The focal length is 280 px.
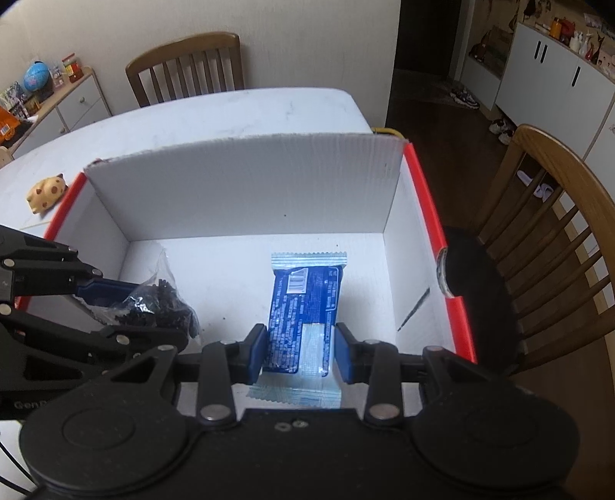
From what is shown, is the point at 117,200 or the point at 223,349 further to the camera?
the point at 117,200

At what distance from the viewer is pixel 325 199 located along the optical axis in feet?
0.782

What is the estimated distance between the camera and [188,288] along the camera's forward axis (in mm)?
250

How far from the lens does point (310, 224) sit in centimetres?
26.5

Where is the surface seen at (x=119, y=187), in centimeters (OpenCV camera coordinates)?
(-16.5, -6.8, 21.6)

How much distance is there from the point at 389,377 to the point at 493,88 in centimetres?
265.3

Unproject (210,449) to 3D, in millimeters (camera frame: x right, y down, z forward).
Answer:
(-17, 35, 44)

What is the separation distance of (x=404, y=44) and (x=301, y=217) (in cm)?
279.5

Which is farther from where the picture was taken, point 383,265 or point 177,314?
point 383,265

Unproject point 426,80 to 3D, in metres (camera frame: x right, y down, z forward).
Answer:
(1.198, -1.727, 2.128)

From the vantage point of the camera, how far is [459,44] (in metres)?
1.803

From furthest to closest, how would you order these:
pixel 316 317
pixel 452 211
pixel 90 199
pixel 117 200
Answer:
pixel 452 211 → pixel 117 200 → pixel 90 199 → pixel 316 317

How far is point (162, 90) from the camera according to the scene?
92.4cm

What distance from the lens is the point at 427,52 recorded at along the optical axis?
201.3 cm

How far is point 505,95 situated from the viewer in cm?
150.3

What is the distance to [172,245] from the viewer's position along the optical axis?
277 mm

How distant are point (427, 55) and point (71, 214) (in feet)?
10.020

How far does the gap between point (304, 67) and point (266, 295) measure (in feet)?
3.550

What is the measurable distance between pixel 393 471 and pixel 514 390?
0.041 metres

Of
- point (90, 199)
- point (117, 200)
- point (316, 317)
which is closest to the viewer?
point (316, 317)

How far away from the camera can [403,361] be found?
0.088 meters

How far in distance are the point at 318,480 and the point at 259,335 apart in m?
0.091

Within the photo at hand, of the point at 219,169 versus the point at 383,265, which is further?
the point at 383,265
